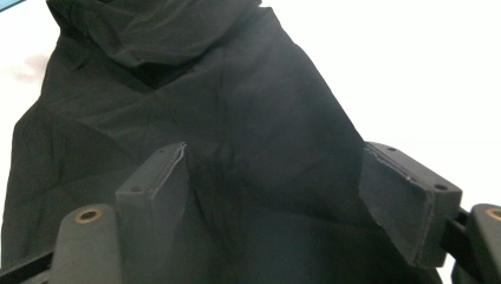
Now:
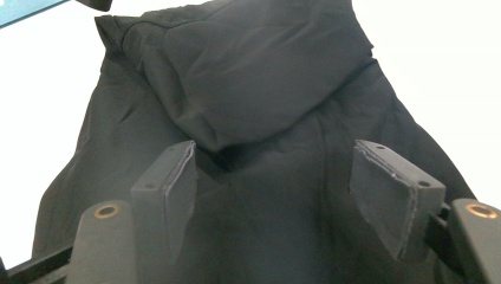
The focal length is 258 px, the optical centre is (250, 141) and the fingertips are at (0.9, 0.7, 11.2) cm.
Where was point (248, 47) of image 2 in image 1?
[171, 9]
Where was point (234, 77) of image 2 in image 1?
[160, 31]
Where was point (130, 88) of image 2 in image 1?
[80, 53]
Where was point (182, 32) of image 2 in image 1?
[118, 3]
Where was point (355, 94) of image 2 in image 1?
[252, 32]
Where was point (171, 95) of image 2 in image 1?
[109, 42]
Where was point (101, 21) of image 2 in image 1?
[51, 4]
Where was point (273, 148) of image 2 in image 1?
[191, 72]
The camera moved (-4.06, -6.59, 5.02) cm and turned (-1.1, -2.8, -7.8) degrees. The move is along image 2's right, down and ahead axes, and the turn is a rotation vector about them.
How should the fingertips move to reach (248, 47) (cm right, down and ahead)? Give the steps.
In image 1: (171, 9)
Lens distortion: small
With the camera's turn undone = (171, 9) rotated by (1.1, 2.8, 7.8) degrees = (203, -4)
Shift in y = -4 - 47 = -51 px
Pixels from centre = -4 - 141 = -145 px
Depth = (focal length · move down - pixels from centre · move ahead) / shift = (258 · (-6.59) - (-145) · 5.02) / (-51) = (-1700.22 - (-727.9)) / (-51) = -972.32 / (-51) = 19.1 cm
Right of the camera = (x - centre x) · depth / focal length = (248 - 250) · 19.1 / 258 = -0.1 cm
Down from the camera = (y - centre y) · depth / focal length = (47 - 141) · 19.1 / 258 = -7.0 cm
From the fingertips = (right, down, depth) - fingertips = (-0.1, -7.0, 19.1) - (0.9, 0.7, 11.2) = (-1.0, -7.7, 7.9) cm
Would the fingertips close on that exact spot? no
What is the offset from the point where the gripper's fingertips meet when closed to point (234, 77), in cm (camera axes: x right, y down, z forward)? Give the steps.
In image 1: (160, 31)
Lens distortion: small
With the camera's turn undone = (160, 31) rotated by (1.1, 2.8, 7.8) degrees = (189, 16)
Shift in y = 16 - 77 = -61 px
Pixels from centre = 16 - 141 = -125 px
Depth = (focal length · move down - pixels from centre · move ahead) / shift = (258 · (-6.59) - (-125) · 5.02) / (-61) = (-1700.22 - (-627.5)) / (-61) = -1072.72 / (-61) = 17.6 cm
Right of the camera = (x - centre x) · depth / focal length = (234 - 250) · 17.6 / 258 = -1.1 cm
Down from the camera = (y - centre y) · depth / focal length = (77 - 141) · 17.6 / 258 = -4.4 cm
From the fingertips = (right, down, depth) - fingertips = (-1.1, -4.4, 17.6) - (0.9, 0.7, 11.2) = (-2.0, -5.1, 6.4) cm
Would the fingertips close on that exact spot? no
